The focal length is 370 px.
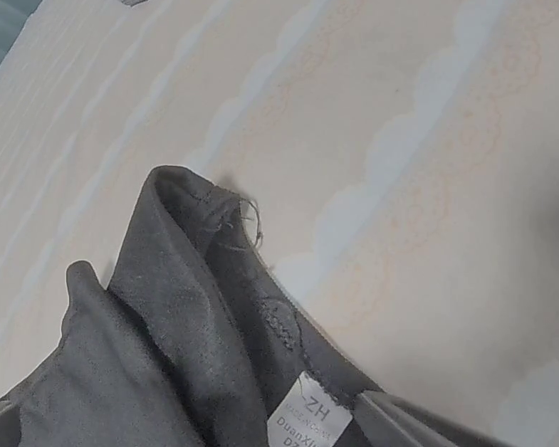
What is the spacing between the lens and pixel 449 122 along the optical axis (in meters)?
0.111

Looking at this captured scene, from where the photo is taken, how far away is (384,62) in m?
0.131

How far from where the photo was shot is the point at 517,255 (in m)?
0.091

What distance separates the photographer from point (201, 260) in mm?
118

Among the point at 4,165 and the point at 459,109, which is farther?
the point at 4,165

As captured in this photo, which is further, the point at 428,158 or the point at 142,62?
the point at 142,62

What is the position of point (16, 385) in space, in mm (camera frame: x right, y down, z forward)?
(-155, 103, 177)

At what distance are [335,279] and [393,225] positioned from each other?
23 millimetres

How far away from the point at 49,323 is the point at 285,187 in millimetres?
163

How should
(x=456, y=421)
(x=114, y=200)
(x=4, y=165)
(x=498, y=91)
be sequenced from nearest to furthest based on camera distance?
(x=456, y=421) → (x=498, y=91) → (x=114, y=200) → (x=4, y=165)

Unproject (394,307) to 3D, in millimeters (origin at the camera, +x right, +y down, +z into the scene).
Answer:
(32, 23, 103)

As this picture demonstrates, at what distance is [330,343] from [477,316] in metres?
0.041

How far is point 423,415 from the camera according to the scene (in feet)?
0.276

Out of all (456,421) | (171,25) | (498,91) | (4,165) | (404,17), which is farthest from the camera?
(4,165)

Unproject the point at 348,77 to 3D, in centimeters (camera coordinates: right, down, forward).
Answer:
(2.8, -5.4, 13.7)

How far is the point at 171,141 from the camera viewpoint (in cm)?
18.3

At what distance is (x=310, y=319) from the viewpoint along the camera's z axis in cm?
11.4

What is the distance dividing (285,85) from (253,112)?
0.059 ft

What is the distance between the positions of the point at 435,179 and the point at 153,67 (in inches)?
7.62

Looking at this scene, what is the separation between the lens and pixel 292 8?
169 millimetres

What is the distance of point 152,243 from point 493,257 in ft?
0.342

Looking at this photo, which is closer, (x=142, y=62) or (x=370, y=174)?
(x=370, y=174)

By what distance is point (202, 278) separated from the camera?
11.3cm
